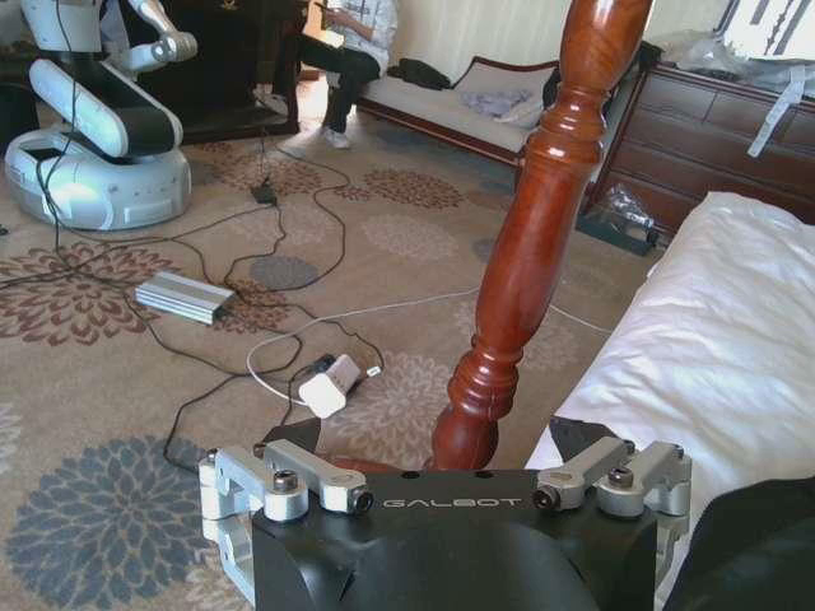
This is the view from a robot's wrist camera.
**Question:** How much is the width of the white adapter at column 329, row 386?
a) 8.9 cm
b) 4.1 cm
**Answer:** a

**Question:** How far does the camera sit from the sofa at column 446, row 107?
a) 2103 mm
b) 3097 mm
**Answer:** b

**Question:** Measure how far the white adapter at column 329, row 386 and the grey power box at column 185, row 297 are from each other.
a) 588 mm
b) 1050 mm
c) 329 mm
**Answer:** a

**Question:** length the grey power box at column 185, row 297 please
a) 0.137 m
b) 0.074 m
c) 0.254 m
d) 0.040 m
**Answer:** c

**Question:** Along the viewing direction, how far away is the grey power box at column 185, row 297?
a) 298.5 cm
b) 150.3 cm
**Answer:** b

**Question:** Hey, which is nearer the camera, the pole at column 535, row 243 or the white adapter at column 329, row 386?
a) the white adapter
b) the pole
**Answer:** b

